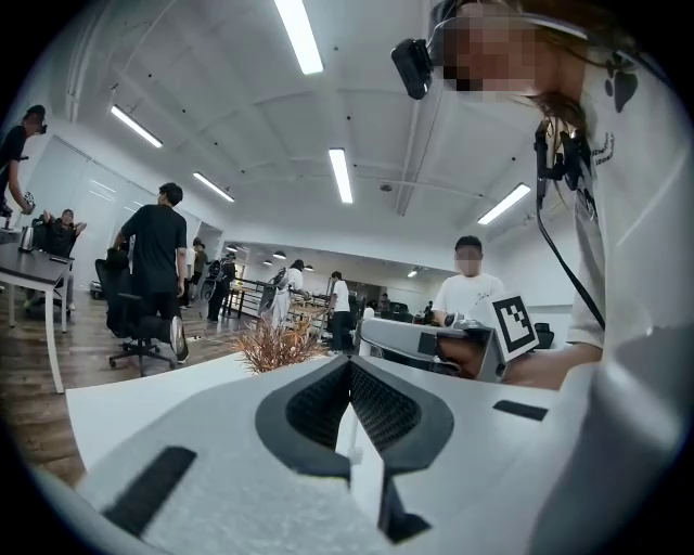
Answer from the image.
Camera-to-surface at x=346, y=245 range in meters? No need to be exact.
4.2 m
Depth estimate for the surface at x=466, y=313, please. (Unit: meters) No need to be exact.
0.9 m
What's the distance from my viewpoint to the surface at x=234, y=310 in meters? No need to be exact.
4.3 m
closest to cam between the surface at x=321, y=127 and the surface at x=398, y=206?
the surface at x=321, y=127
Which of these two is further from the camera: the surface at x=389, y=207, the surface at x=447, y=301?
the surface at x=389, y=207
Now find how far the surface at x=466, y=313 is from the surface at x=321, y=127. (Unit: meters) No need to be exact.
3.5 m
